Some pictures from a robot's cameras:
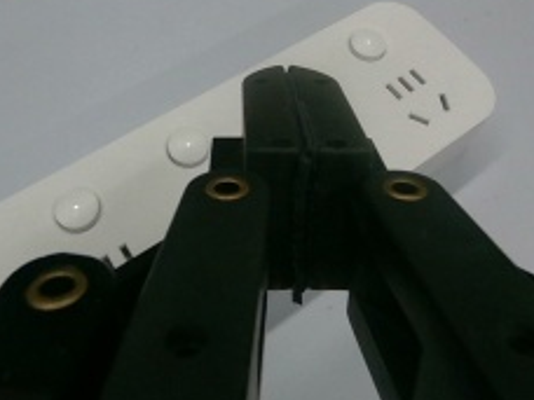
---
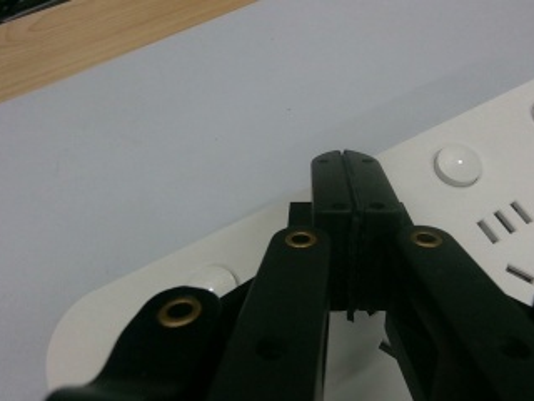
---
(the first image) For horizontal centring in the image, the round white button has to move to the right.
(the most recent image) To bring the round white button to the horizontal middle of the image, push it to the left.
